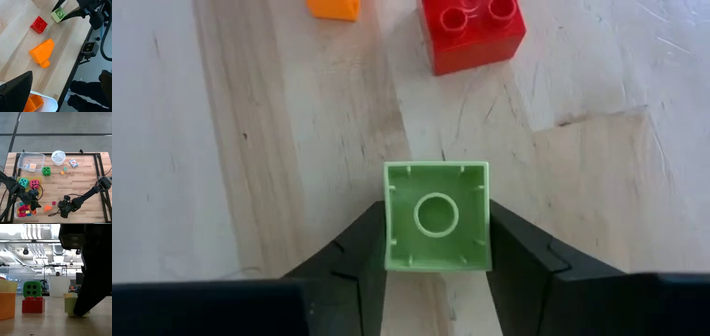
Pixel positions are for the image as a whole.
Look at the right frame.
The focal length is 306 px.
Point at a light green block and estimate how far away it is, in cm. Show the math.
Location: (438, 216)
Opposite edges: (438, 162), (438, 271)
Apparent span = 271 - 162 = 109 px
Actual span ≈ 3.2 cm
Depth = focal length · actual span / apparent span = 306 · 3.2 / 109 = 9.0 cm
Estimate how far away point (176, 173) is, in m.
0.120
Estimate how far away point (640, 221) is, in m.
0.103
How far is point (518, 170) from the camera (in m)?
0.109
